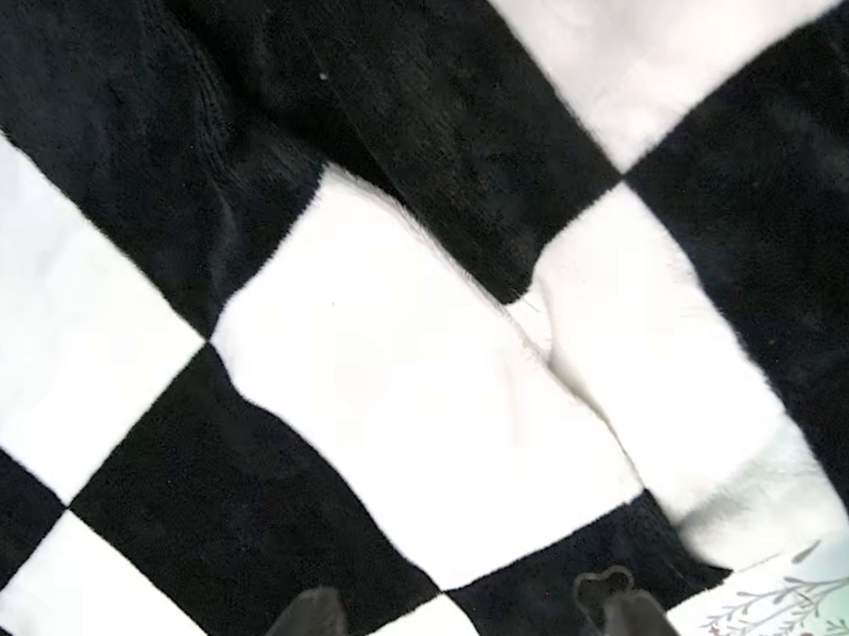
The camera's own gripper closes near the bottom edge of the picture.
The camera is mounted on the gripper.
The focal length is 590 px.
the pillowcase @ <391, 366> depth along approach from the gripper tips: 127 millimeters
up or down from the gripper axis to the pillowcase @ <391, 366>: down
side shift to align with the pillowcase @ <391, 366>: 36 millimeters to the left
